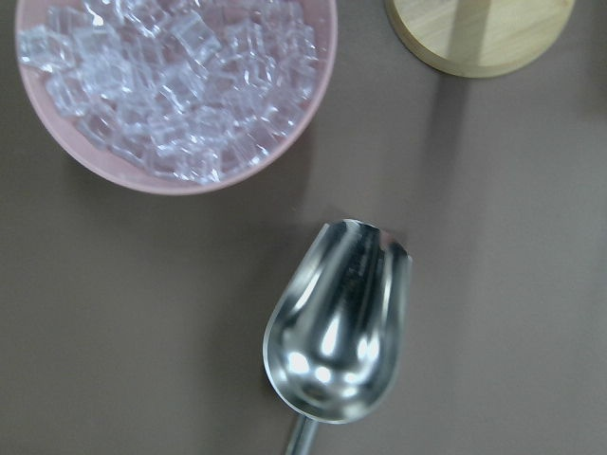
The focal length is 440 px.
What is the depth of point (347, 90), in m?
0.355
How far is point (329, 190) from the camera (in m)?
0.355
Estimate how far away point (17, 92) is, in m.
0.368
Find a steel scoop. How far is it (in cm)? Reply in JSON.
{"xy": [334, 331], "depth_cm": 32.4}
